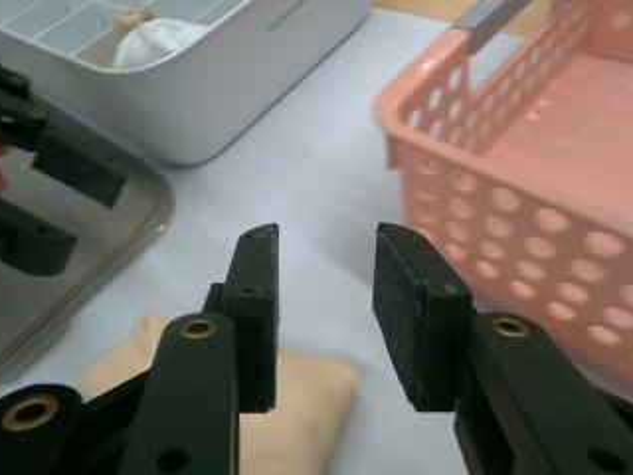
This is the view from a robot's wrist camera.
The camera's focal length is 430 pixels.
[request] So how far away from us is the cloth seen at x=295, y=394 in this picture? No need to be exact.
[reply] 18 cm
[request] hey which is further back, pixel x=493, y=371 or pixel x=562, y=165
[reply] Pixel x=562, y=165
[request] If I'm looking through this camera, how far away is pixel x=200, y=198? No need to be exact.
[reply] 27 cm
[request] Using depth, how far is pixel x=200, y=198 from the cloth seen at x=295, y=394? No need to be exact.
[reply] 14 cm
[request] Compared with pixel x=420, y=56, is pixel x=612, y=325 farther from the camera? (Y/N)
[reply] N
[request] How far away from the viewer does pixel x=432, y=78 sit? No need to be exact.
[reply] 17 cm
